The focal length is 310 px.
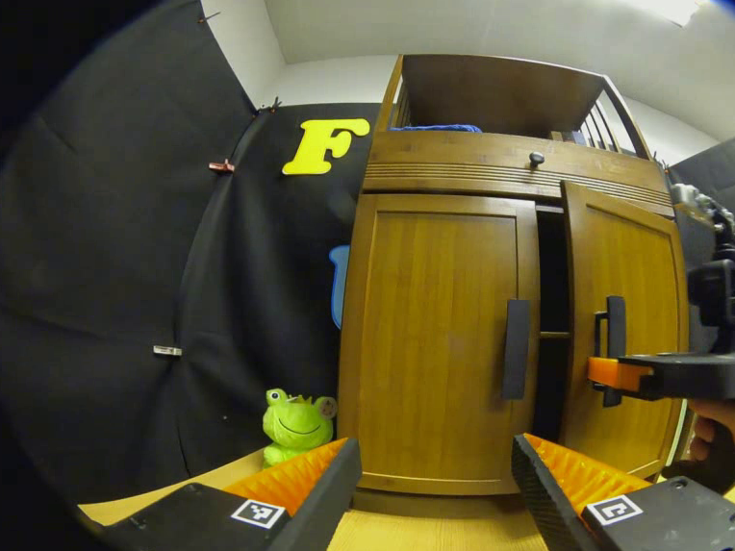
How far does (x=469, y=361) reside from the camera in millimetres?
389

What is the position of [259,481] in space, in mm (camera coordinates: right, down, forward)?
(-49, 89, 91)

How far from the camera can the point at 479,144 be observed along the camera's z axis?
1.540 ft

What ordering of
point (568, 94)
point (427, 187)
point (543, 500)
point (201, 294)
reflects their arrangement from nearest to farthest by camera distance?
1. point (543, 500)
2. point (427, 187)
3. point (568, 94)
4. point (201, 294)

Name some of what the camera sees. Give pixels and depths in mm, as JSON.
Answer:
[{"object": "green plush frog", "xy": [296, 425], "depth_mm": 500}, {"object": "brown wooden shoe cabinet", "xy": [510, 235], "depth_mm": 413}]

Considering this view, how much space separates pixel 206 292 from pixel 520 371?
95.0cm

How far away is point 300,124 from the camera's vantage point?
1.115m

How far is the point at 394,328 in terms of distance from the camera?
42.3 centimetres

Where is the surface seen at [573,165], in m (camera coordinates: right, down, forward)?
(0.342, -0.228, 0.414)

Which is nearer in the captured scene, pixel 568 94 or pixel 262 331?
pixel 568 94

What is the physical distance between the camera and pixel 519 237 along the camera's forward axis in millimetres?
407

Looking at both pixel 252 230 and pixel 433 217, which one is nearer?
pixel 433 217

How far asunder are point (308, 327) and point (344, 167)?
2.062 ft

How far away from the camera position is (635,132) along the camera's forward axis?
1.350 feet

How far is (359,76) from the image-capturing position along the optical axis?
1.306 m

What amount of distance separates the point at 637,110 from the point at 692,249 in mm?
1413

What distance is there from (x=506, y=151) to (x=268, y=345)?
2.867ft

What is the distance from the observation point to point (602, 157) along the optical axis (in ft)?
1.323
